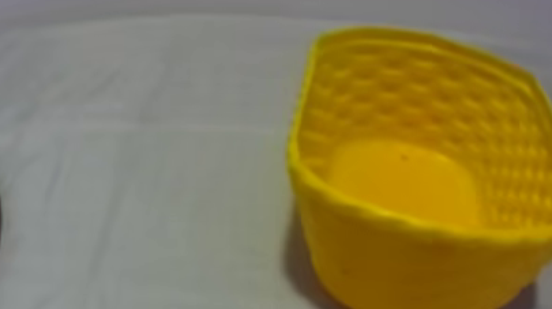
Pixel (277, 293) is 0 millimeters above the tabletop.
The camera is 273 millimeters above the tabletop.
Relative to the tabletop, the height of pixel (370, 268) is 58 millimeters.
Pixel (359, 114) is 30 millimeters above the tabletop.
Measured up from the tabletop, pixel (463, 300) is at 42 millimeters.
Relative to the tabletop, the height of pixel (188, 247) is 0 millimeters.
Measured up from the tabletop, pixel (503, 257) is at 86 millimeters.
